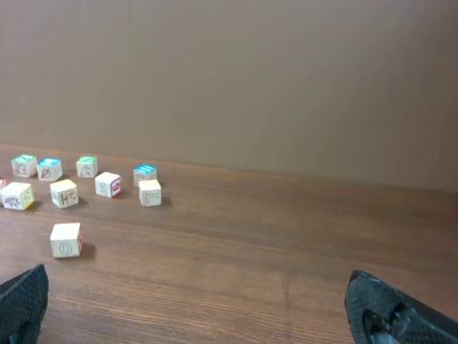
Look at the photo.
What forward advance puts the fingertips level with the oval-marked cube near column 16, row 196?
317 mm.
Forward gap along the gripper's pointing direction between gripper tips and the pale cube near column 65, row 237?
221 mm.
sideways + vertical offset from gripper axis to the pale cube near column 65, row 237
Left: 155 mm, down: 148 mm.
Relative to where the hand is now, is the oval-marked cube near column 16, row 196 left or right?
Left.
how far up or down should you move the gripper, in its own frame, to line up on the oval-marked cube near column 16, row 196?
Down: 147 mm.
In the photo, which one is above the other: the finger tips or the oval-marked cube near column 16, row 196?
The oval-marked cube near column 16, row 196.
